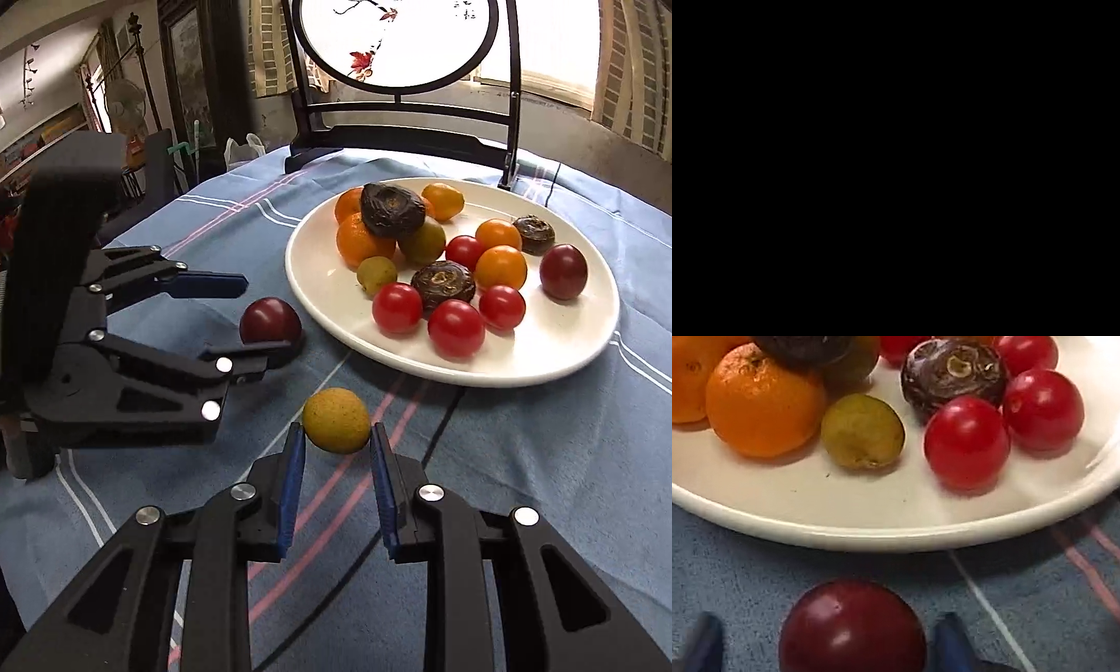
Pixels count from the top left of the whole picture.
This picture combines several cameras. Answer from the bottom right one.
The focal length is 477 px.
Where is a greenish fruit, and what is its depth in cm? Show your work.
Position in the image: (862, 431)
Edge pixels: (819, 433), (905, 433)
Apparent size = 905 - 819 = 86 px
Actual size ≈ 3.0 cm
Distance from the camera = focal length * actual size / apparent size = 477 * 3.0 / 86 = 16.6 cm
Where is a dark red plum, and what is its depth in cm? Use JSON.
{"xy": [851, 653], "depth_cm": 10.6}
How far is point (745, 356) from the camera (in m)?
0.165
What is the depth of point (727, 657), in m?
0.141
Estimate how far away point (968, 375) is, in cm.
16.6
